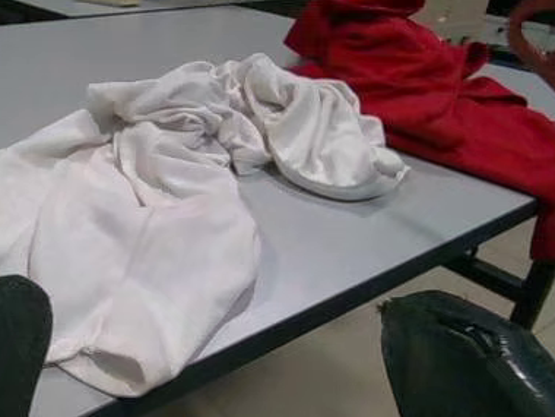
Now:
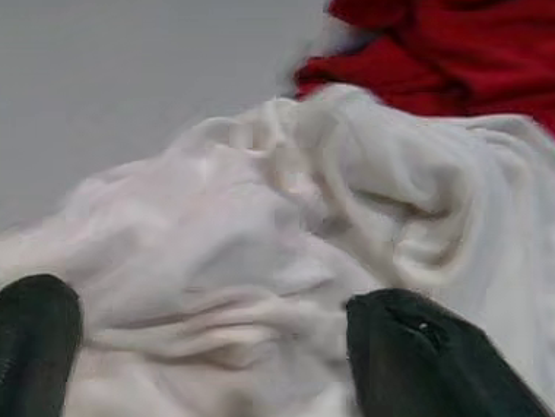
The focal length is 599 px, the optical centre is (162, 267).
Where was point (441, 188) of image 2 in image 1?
[288, 94]
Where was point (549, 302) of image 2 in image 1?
[324, 142]
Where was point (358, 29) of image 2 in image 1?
[300, 55]
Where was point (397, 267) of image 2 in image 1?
[263, 120]
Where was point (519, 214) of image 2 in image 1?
[323, 111]
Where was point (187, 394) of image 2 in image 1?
[163, 131]
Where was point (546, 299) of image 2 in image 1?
[323, 141]
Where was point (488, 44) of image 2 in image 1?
[359, 66]
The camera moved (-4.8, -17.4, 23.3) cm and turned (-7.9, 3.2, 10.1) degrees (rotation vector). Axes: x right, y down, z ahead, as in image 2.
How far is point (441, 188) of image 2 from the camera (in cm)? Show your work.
Match in image 1: (288, 94)
Lens distortion: small
Corrected for the turn = (288, 94) rotated by (7.9, -3.2, -10.1) degrees = (218, -15)
Disparity in x = 218 - 441 = -223 px
Pixels from centre = 218 - 162 = 56 px
Depth = (focal length · move right - pixels from centre · move ahead) / disparity = (599 · (-4.8) - 56 · 23.3) / (-223) = (-2875.2 - 1304.8) / (-223) = -4180 / (-223) = 18.7 cm
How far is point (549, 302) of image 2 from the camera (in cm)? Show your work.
Match in image 1: (324, 142)
Lens distortion: small
Corrected for the turn = (324, 142) rotated by (7.9, -3.2, -10.1) degrees = (262, 30)
Disparity in x = 262 - 549 = -287 px
Pixels from centre = 262 - 162 = 100 px
Depth = (focal length · move right - pixels from centre · move ahead) / disparity = (599 · (-4.8) - 100 · 23.3) / (-287) = (-2875.2 - 2330) / (-287) = -5205.2 / (-287) = 18.1 cm
